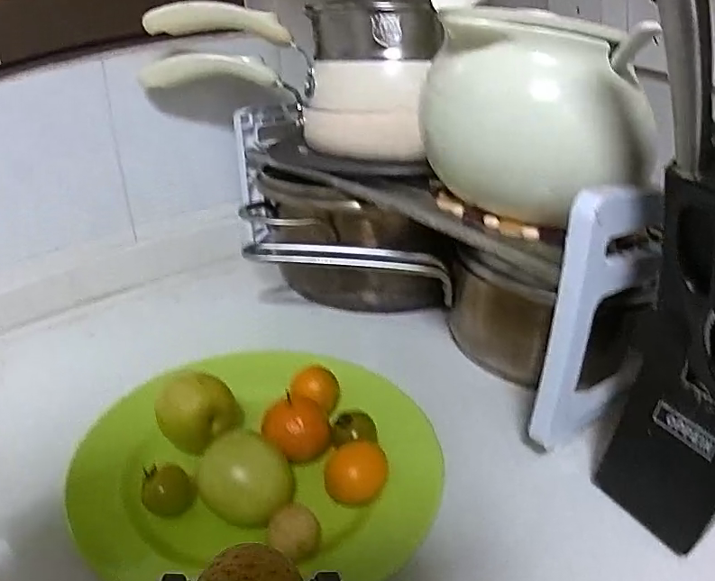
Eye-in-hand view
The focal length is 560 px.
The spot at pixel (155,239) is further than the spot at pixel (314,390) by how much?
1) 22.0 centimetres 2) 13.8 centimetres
1)
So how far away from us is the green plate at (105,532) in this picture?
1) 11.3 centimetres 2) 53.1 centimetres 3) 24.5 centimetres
3)
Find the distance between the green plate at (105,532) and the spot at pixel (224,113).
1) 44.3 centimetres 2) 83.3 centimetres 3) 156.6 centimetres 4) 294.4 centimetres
1)
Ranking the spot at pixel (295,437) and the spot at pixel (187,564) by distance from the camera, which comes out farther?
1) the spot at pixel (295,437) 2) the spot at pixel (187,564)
1)
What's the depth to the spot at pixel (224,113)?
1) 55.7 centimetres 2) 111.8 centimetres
1)
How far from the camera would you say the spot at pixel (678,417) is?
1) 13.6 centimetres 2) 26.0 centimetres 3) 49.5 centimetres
2)
